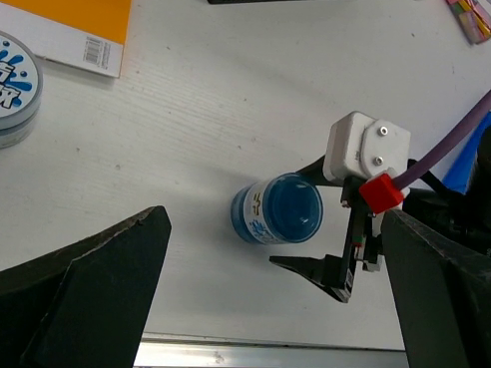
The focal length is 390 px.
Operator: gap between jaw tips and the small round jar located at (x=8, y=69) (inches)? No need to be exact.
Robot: 9
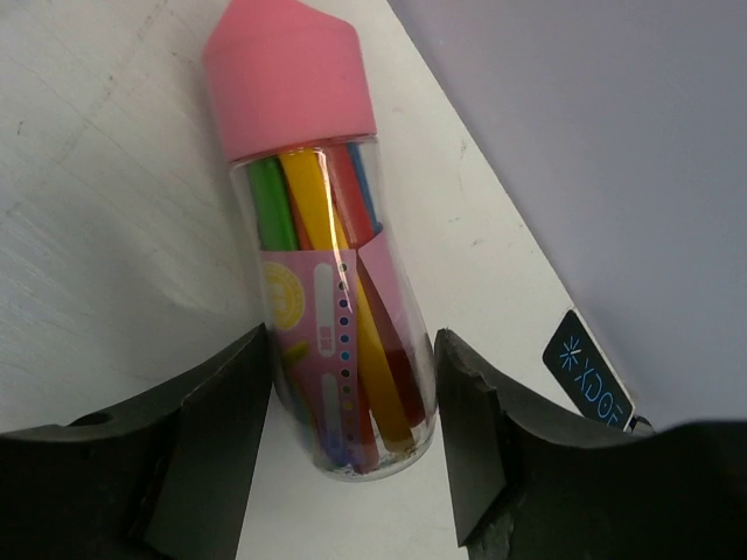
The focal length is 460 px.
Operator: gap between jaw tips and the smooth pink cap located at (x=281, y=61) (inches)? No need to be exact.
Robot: 3
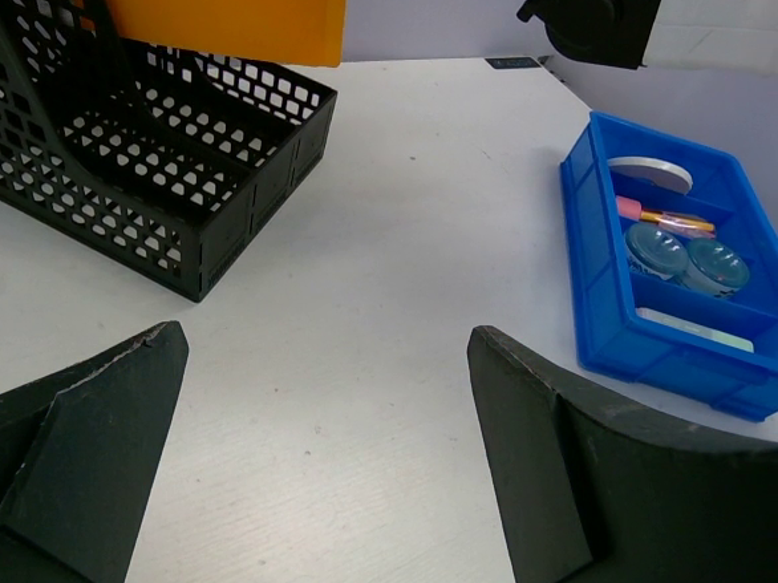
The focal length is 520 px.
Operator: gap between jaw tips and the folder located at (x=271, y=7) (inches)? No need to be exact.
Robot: 12
